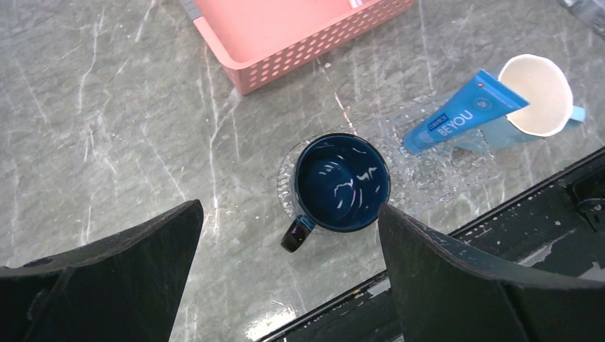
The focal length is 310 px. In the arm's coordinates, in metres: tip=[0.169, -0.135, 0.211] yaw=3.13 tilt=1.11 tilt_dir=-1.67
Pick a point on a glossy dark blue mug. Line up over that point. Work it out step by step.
Glossy dark blue mug: at (341, 179)
Where the gripper would land: (264, 226)
Error right in the image ≈ 0.083 m
Error up in the image ≈ 0.054 m
Image right, in the arm's axes = (cos(yaw), sin(yaw)) = (cos(3.13), sin(3.13)) = (-1.000, 0.012)
Image up, in the arm's axes = (-sin(yaw), cos(yaw)) = (-0.012, -1.000)
Move = error right × image right + error up × image up = 0.083 × (-1.000, 0.012) + 0.054 × (-0.012, -1.000) = (-0.084, -0.053) m
Goal = tip + move = (0.169, -0.135) + (-0.084, -0.053) = (0.085, -0.188) m
Length of the move = √((-0.084)² + (-0.053)²) = 0.099 m
Lined up before moving (within 0.02 m)? 0.099 ≥ 0.02, so no
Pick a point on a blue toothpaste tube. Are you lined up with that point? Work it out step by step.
Blue toothpaste tube: at (484, 100)
Where the gripper would land: (264, 226)
Error right in the image ≈ 0.168 m
Error up in the image ≈ 0.100 m
Image right, in the arm's axes = (cos(yaw), sin(yaw)) = (cos(3.13), sin(3.13)) = (-1.000, 0.012)
Image up, in the arm's axes = (-sin(yaw), cos(yaw)) = (-0.012, -1.000)
Move = error right × image right + error up × image up = 0.168 × (-1.000, 0.012) + 0.100 × (-0.012, -1.000) = (-0.169, -0.098) m
Goal = tip + move = (0.169, -0.135) + (-0.169, -0.098) = (0.000, -0.233) m
Length of the move = √((-0.169)² + (-0.098)²) = 0.195 m
Lined up (within 0.02 m)? 0.195 ≥ 0.02, so no
